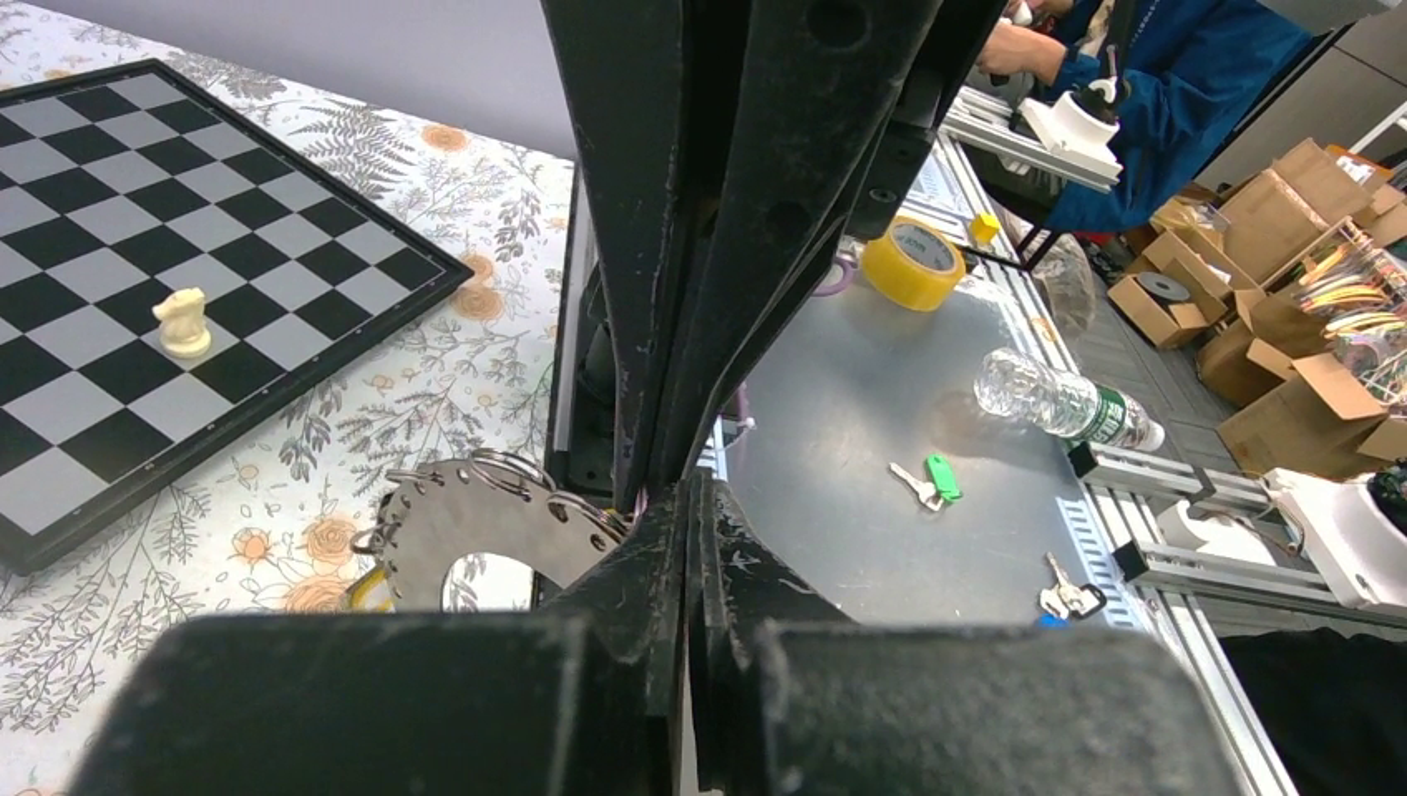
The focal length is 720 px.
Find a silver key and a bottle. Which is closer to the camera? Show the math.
Silver key: pixel (925, 490), depth ≈ 59.9 cm
Bottle: pixel (1082, 410), depth ≈ 68.7 cm
Compare the depths: 59.9 < 68.7
Closer: silver key
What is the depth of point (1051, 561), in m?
0.607
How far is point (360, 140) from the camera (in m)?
0.624
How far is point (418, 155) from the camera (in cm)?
63.8
